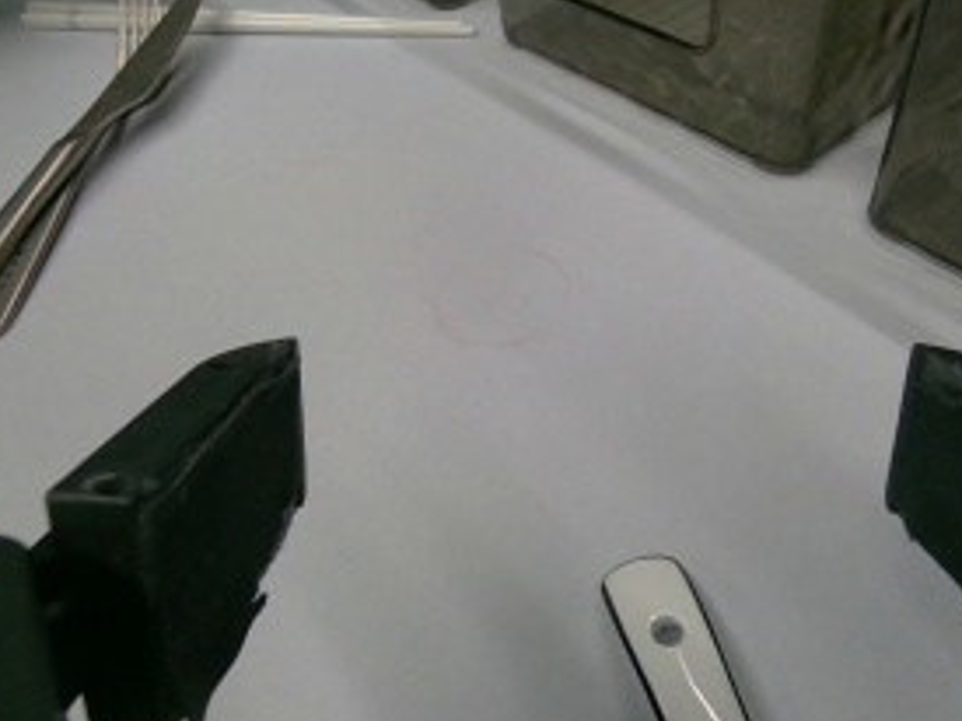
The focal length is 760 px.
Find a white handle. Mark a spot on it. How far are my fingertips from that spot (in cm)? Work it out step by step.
Where the fingertips would meet: at (580, 366), depth ≈ 11.2 cm
White handle: at (659, 610), depth ≈ 14.6 cm
Forward = object depth - fingertip depth = 14.6 - 11.2 = 3.4 cm
Right of the fingertips ≈ 1.8 cm
Down from the fingertips ≈ 4.9 cm
Distance = sqrt(forward^2 + right^2 + down^2) = sqrt(3.4^2 + 1.8^2 + 4.9^2) = 6.2 cm
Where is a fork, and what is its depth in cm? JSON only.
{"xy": [22, 267], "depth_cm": 25.2}
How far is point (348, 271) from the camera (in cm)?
23.6
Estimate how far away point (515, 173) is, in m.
0.259
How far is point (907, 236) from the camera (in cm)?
21.2
